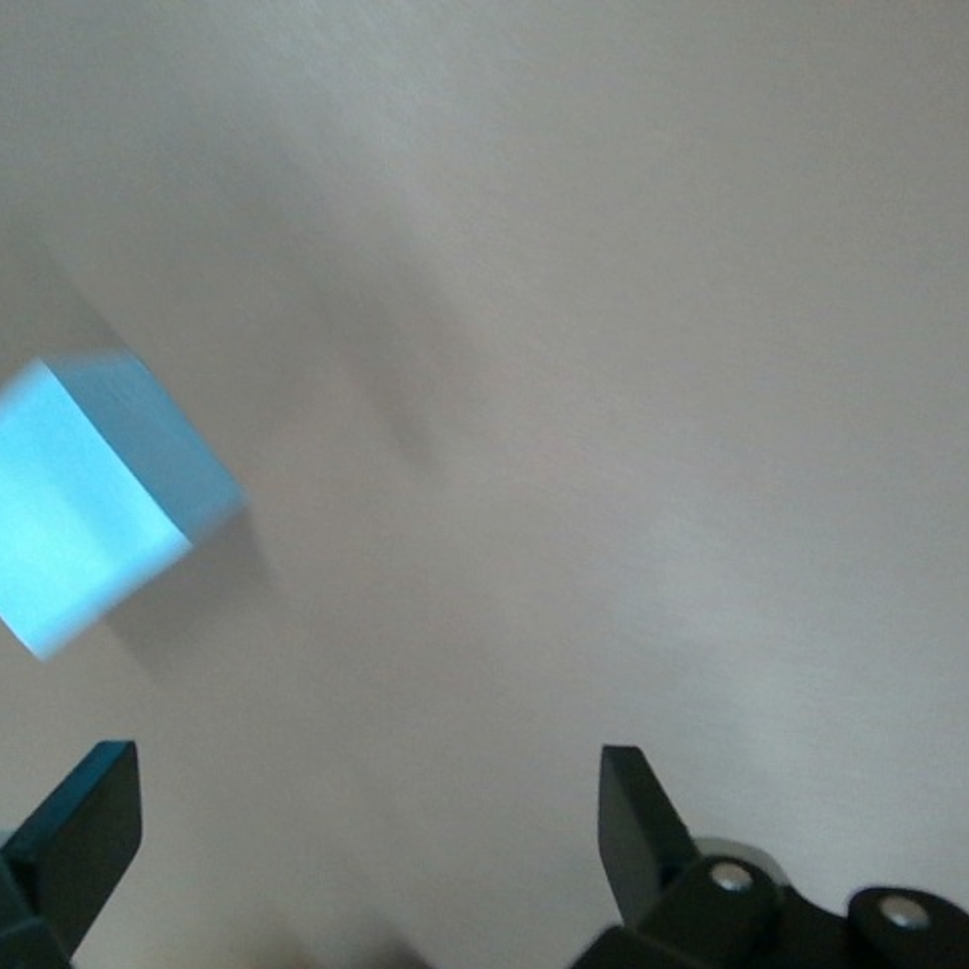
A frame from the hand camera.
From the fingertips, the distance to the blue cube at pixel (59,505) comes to 118 mm.
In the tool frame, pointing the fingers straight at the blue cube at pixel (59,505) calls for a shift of 89 mm left and 54 mm up.
